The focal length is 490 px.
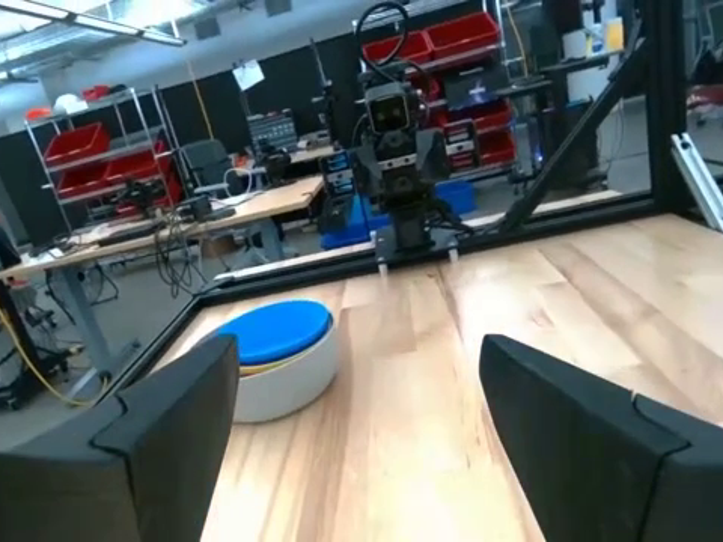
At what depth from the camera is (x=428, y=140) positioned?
57.0cm

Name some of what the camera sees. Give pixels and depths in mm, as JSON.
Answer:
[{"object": "bright blue bowl", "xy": [270, 331], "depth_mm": 489}]

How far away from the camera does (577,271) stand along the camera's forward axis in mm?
642

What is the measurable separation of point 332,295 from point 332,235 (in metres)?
1.979

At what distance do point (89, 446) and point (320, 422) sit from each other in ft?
1.320

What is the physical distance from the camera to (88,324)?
2.692 m

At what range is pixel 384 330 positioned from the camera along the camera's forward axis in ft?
1.949

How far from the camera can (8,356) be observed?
265.4cm

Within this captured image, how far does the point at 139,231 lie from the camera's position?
242.1cm

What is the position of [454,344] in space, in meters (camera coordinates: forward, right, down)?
(0.530, 0.097, 0.078)

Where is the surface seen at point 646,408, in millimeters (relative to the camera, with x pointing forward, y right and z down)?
(74, 41, 20)

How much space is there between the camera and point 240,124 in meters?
4.443

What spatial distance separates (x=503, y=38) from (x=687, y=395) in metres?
4.350

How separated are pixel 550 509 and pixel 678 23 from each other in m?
0.768

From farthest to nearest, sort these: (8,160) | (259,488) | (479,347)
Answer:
(8,160) > (479,347) > (259,488)

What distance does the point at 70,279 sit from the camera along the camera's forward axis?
2.626 meters

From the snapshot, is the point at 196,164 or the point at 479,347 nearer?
the point at 479,347

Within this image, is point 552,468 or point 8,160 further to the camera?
point 8,160
